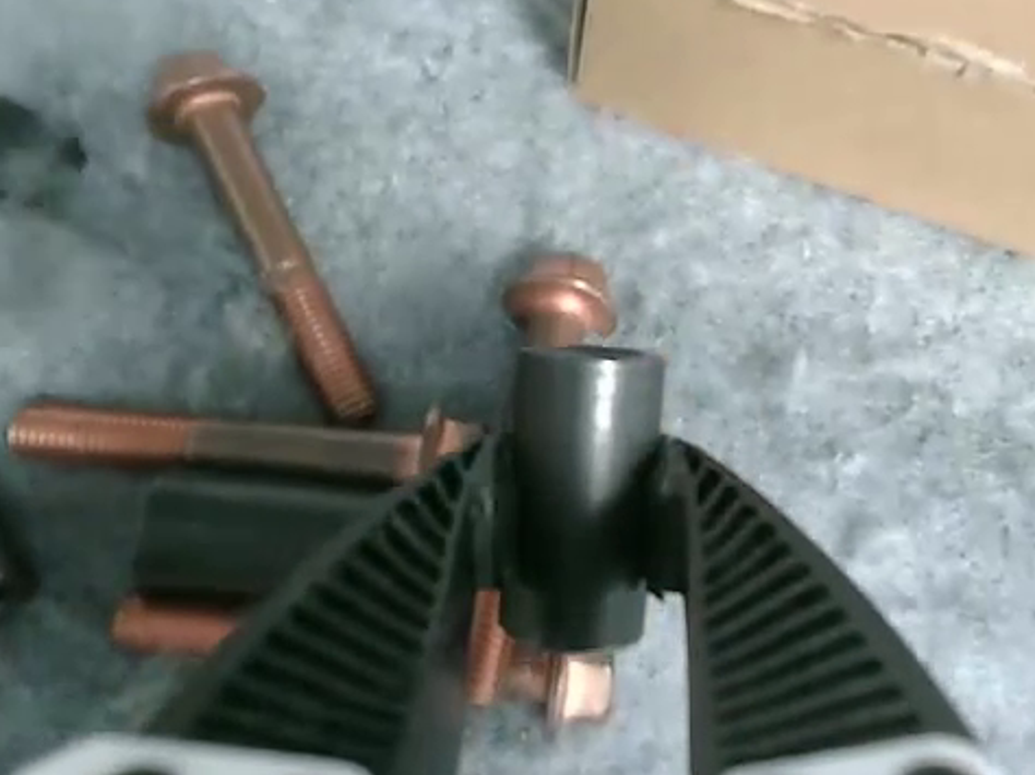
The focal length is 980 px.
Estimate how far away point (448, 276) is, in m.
0.187
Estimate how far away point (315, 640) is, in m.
0.086
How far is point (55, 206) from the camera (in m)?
0.180
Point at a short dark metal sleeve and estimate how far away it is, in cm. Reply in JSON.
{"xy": [586, 402], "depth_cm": 11.6}
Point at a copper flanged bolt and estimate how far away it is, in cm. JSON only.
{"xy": [206, 101], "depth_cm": 18.5}
